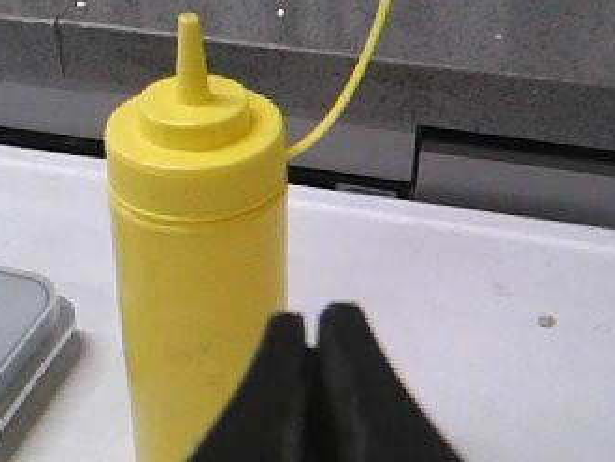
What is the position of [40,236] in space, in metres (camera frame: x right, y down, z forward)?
(-0.155, 0.003, 0.539)

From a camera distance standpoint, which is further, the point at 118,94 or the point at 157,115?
the point at 118,94

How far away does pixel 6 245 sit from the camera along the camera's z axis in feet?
1.74

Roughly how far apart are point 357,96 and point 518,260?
13.1cm

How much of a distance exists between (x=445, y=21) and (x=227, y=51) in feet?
0.46

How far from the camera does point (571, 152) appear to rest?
552 mm

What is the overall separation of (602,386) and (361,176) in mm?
206

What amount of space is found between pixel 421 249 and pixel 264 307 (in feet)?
0.72

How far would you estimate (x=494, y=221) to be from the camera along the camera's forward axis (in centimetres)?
55.5

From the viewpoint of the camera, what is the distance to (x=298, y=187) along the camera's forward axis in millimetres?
584

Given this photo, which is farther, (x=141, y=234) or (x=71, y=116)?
(x=71, y=116)

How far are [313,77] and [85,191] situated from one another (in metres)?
0.16

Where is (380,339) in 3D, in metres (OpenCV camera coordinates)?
(0.037, 0.054, 0.473)

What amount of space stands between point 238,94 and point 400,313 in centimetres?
21.2

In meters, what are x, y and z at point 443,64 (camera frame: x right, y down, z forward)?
(0.077, -0.094, 0.512)

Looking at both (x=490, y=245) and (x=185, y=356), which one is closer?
(x=185, y=356)

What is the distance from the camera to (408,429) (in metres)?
0.09

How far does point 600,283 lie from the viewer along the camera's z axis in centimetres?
50.8

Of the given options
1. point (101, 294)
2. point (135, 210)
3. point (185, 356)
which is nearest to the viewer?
point (135, 210)

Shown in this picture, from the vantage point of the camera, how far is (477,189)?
0.57 meters

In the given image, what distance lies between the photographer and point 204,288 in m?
0.31

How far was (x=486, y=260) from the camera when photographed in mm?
526

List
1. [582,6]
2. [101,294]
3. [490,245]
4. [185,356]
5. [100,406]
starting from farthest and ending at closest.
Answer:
[582,6] > [490,245] > [101,294] > [100,406] > [185,356]
